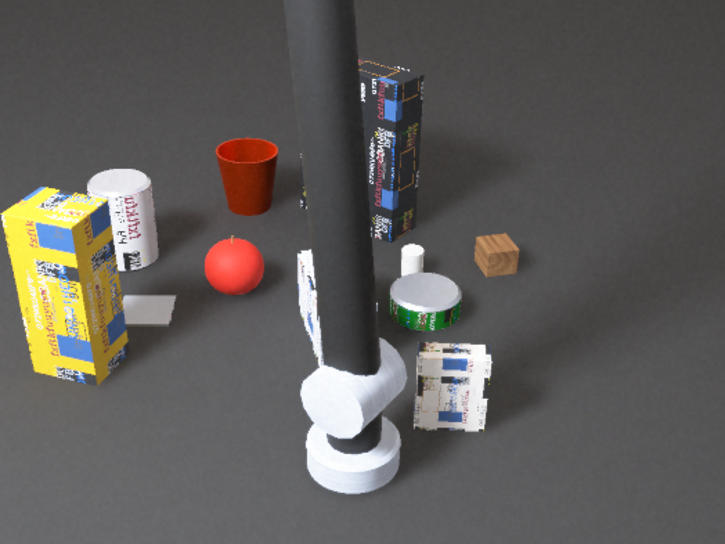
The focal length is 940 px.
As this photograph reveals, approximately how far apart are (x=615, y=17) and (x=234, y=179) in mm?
1310

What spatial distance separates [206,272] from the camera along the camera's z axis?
1.137m

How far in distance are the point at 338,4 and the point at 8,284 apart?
66.9cm

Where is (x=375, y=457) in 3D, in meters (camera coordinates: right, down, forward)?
(0.012, 0.170, 0.865)

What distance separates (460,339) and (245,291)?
0.864ft

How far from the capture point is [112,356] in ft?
3.353

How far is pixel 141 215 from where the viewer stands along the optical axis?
3.832ft

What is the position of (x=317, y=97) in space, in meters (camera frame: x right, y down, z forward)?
(-0.033, -0.129, 0.708)

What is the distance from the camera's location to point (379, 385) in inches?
32.79

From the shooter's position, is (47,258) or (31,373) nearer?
(47,258)

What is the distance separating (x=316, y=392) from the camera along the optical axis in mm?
835

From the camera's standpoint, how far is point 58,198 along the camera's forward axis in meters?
0.955

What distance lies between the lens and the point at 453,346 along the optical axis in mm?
921

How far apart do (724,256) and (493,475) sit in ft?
1.858

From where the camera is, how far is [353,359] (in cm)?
81.5
